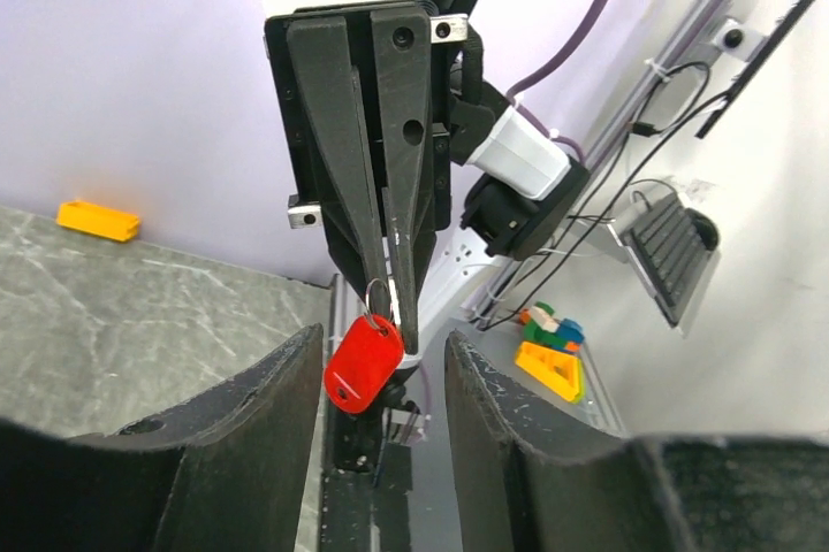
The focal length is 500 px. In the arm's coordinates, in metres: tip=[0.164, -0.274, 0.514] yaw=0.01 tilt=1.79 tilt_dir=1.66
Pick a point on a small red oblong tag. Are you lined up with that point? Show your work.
Small red oblong tag: at (362, 362)
Going straight down, the gripper lands: below the image
Offset right in the image ≈ 0.001 m
Offset up in the image ≈ 0.014 m
Image right, in the arm's axes = (cos(yaw), sin(yaw)) = (cos(0.01), sin(0.01)) = (1.000, 0.010)
Image up, in the arm's axes = (-sin(yaw), cos(yaw)) = (-0.010, 1.000)
Move = offset right × image right + offset up × image up = 0.001 × (1.000, 0.010) + 0.014 × (-0.010, 1.000) = (0.001, 0.014) m
Goal = tip + move = (0.164, -0.274) + (0.001, 0.014) = (0.165, -0.260) m
Length of the move = √(0.001² + 0.014²) = 0.014 m
Lined up (within 0.02 m)? 0.014 < 0.02, so yes
